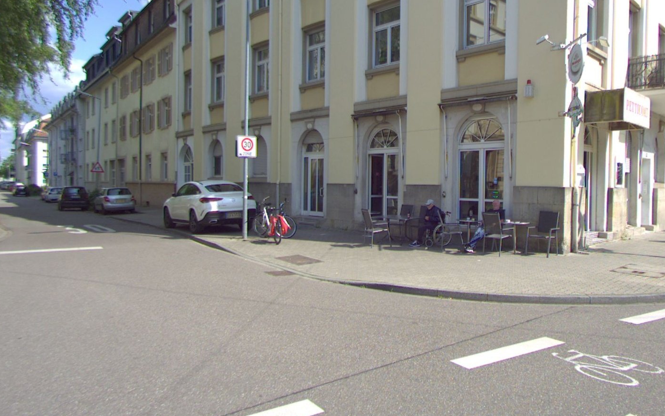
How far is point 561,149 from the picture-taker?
10.8 m

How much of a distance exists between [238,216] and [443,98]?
24.2ft

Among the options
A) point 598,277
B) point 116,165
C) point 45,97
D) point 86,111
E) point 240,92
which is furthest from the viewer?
point 86,111

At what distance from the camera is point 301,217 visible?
18.5 metres

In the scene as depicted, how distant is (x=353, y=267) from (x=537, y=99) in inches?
240

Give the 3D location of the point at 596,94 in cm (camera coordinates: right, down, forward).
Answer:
(664, -275, 1129)

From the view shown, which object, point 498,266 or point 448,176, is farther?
point 448,176

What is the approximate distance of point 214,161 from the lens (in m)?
23.9

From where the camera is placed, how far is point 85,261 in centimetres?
1035

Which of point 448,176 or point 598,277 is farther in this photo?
point 448,176

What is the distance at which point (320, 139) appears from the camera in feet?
58.4

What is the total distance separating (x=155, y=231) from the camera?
689 inches

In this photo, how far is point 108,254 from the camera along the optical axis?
1148 centimetres

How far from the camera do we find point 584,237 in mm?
11486

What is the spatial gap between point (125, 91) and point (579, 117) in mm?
34295

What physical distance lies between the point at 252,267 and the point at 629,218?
11.8m

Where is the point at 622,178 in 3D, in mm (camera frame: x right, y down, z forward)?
(8361, -814, 12930)

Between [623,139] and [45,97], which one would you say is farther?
[45,97]

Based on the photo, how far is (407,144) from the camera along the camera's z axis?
14268 mm

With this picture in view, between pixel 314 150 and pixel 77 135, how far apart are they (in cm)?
4547

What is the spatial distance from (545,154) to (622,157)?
3799 millimetres

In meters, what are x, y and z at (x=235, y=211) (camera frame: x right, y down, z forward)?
(-3.10, 0.09, 15.48)

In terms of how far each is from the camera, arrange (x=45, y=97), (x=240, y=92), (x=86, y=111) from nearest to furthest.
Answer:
(x=45, y=97), (x=240, y=92), (x=86, y=111)
